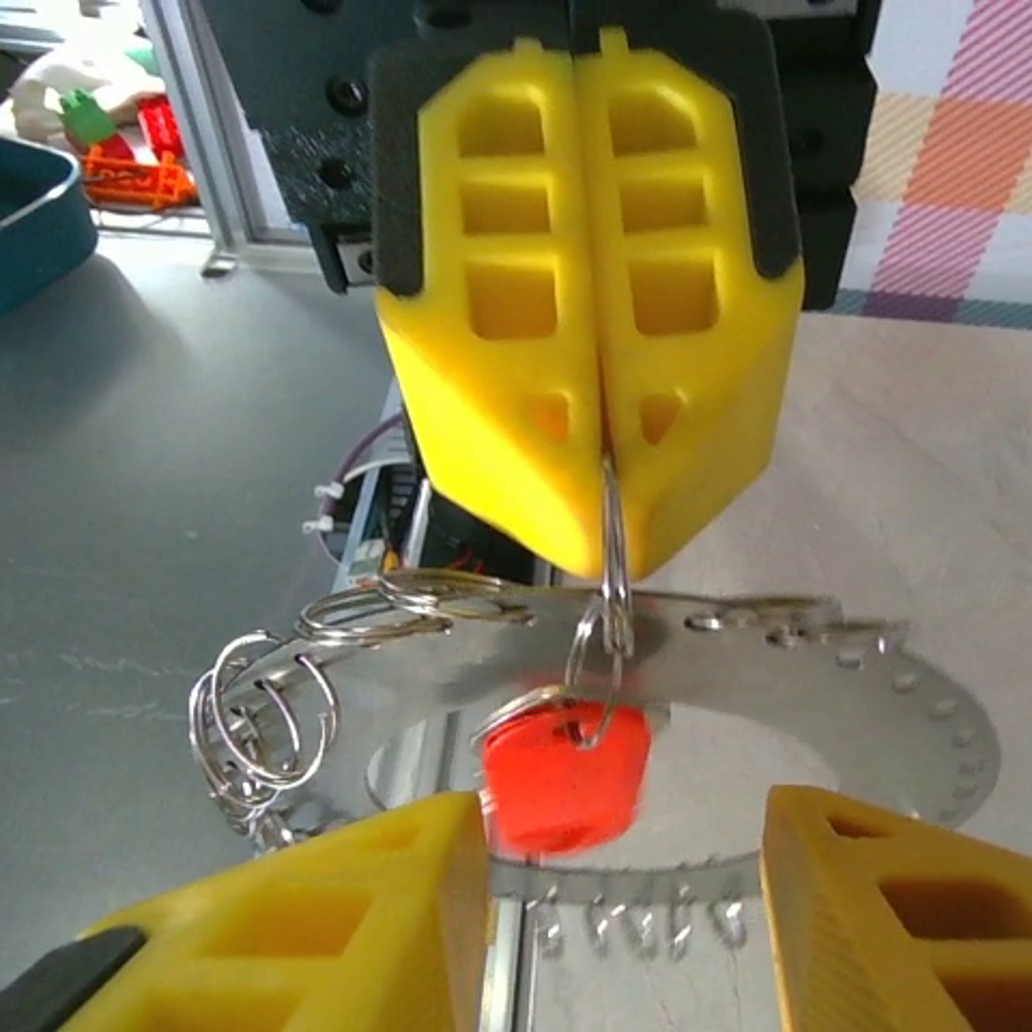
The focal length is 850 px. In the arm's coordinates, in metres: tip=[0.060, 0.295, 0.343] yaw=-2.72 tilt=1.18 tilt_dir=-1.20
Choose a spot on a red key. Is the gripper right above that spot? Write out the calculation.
Red key: at (545, 779)
Where the gripper would land: below the picture
Offset right in the picture ~ -0.009 m
Offset up in the picture ~ 0.014 m
Picture right, in the arm's axes = (cos(yaw), sin(yaw)) = (cos(-2.72), sin(-2.72)) = (-0.912, -0.409)
Picture up, in the arm's axes = (-sin(yaw), cos(yaw)) = (0.409, -0.912)
Move = offset right * picture right + offset up * picture up = -0.009 * (-0.912, -0.409) + 0.014 * (0.409, -0.912) = (0.014, -0.009) m
Goal = tip + move = (0.060, 0.295) + (0.014, -0.009) = (0.074, 0.286) m
Length of the move = sqrt(0.014**2 + (-0.009)**2) = 0.017 m
Lined up (within 0.02 m)? 0.017 < 0.02, so yes
